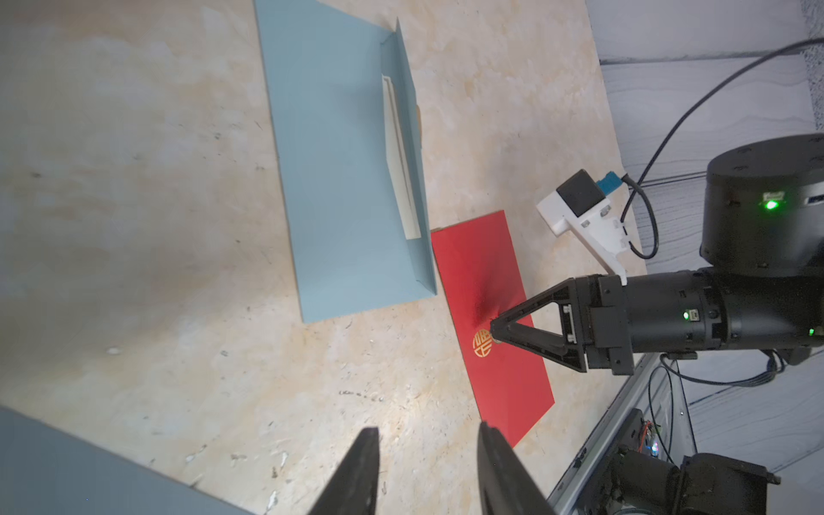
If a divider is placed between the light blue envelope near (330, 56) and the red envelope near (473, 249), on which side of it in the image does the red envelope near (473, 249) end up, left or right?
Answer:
Right
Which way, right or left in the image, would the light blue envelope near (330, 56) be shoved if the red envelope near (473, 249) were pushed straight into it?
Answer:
Left
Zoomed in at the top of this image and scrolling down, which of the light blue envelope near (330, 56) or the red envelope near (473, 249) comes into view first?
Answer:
The light blue envelope
